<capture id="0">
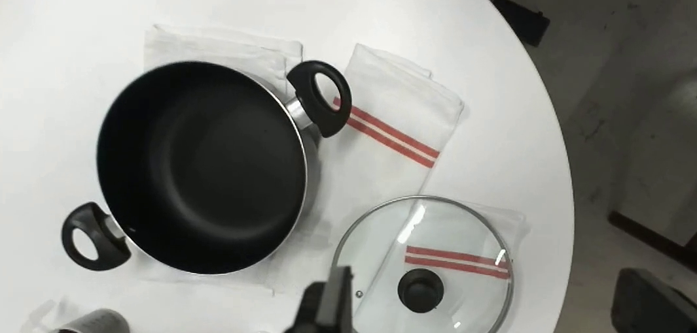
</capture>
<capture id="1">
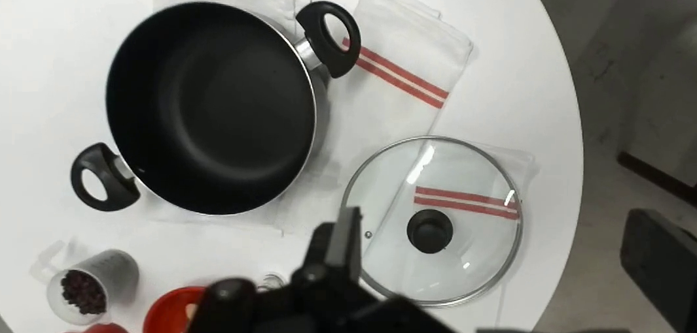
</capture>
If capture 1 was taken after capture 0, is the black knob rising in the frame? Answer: Yes.
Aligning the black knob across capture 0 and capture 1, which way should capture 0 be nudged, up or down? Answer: Up.
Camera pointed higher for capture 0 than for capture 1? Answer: Yes.
